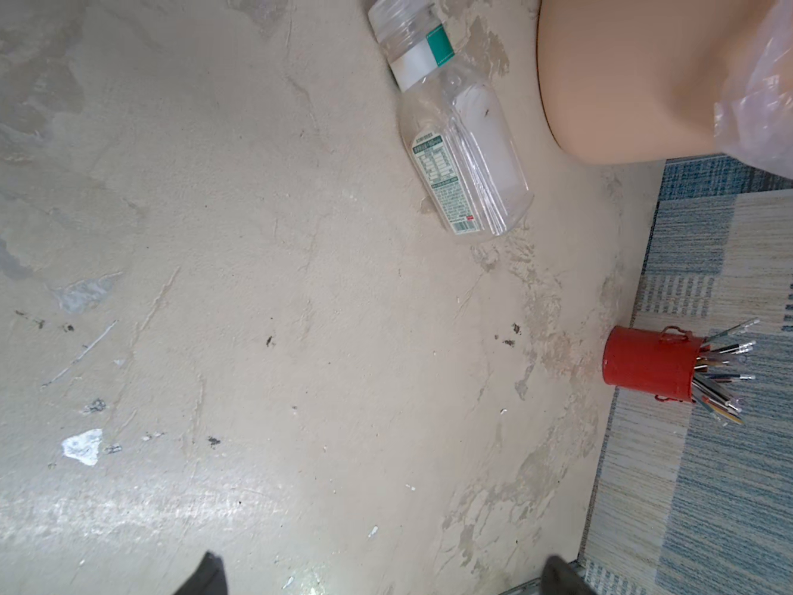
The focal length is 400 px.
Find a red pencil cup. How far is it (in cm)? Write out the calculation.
Pixel: (649, 359)
Opposite edges: (646, 392), (655, 332)
Size in pixels = √((655 - 646)² + (392 - 332)²) = 61 px
True size ≈ 8.4 cm
Depth = focal length · true size / size in pixels = 400 · 8.4 / 61 = 55.1 cm
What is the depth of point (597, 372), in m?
0.622
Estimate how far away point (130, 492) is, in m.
0.215
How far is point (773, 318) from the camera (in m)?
0.599
